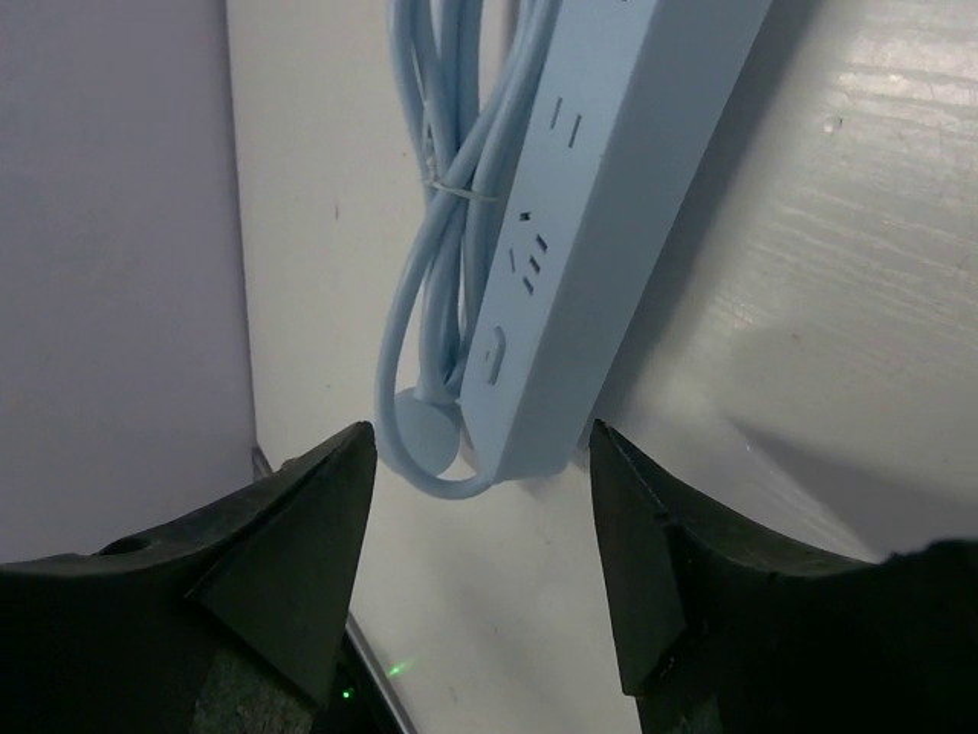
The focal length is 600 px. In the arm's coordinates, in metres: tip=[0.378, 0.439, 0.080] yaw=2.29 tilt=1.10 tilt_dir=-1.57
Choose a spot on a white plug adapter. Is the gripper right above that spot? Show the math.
White plug adapter: pixel (639, 72)
Going straight down, the gripper lands at: (640, 399)
Error right in the picture ~ 0.026 m
Error up in the picture ~ 0.082 m
Picture right, in the arm's axes = (cos(yaw), sin(yaw)) = (cos(2.29), sin(2.29)) = (-0.659, 0.752)
Picture up, in the arm's axes = (-sin(yaw), cos(yaw)) = (-0.752, -0.659)
Move = error right * picture right + error up * picture up = 0.026 * (-0.659, 0.752) + 0.082 * (-0.752, -0.659) = (-0.079, -0.034) m
New position = tip + move = (0.378, 0.439) + (-0.079, -0.034) = (0.299, 0.405) m
Length of the move = sqrt((-0.079)**2 + (-0.034)**2) = 0.086 m
Lined up (within 0.02 m)? 0.086 >= 0.02, so no
